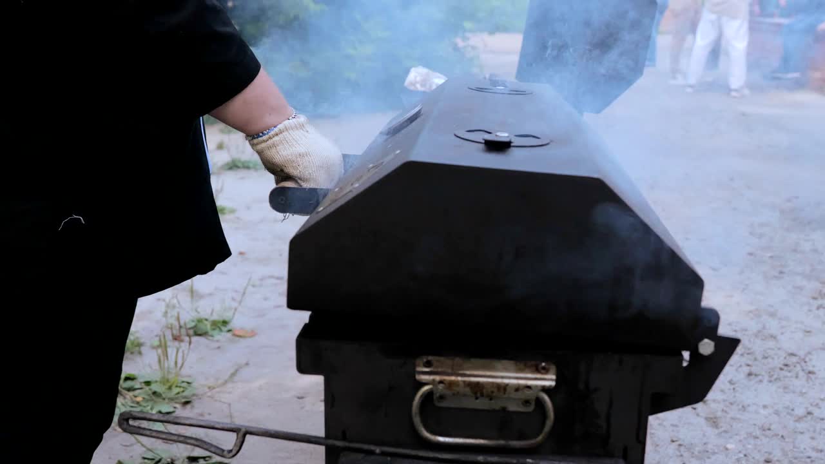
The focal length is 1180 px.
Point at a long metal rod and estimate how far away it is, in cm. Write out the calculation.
Position in the image: (307, 440)
Edge pixels: (117, 419), (621, 461)
Span in the image = sqrt((621 - 117)^2 + (461 - 419)^2) = 506 px
True span ≈ 51.8 cm
Depth = focal length * true span / span in the image = 1180 * 51.8 / 506 = 120.8 cm
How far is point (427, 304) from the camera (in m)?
1.140
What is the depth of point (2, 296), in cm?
118.9
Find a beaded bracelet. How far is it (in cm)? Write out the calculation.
Position in the image: (271, 128)
Edge pixels: (247, 140), (297, 113)
Span in the image = sqrt((297 - 247)^2 + (140 - 113)^2) = 57 px
True span ≈ 6.4 cm
Depth = focal length * true span / span in the image = 1180 * 6.4 / 57 = 132.5 cm
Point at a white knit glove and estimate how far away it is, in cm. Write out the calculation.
Position in the image: (300, 155)
Edge pixels: (252, 138), (342, 173)
Span in the image = sqrt((342 - 252)^2 + (173 - 138)^2) = 97 px
True span ≈ 11.0 cm
Depth = focal length * true span / span in the image = 1180 * 11.0 / 97 = 133.8 cm
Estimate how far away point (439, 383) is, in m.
1.161
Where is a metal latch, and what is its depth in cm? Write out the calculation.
Position in the image: (485, 393)
Edge pixels: (419, 390), (548, 396)
Span in the image = sqrt((548 - 419)^2 + (396 - 390)^2) = 129 px
True span ≈ 12.7 cm
Depth = focal length * true span / span in the image = 1180 * 12.7 / 129 = 116.2 cm
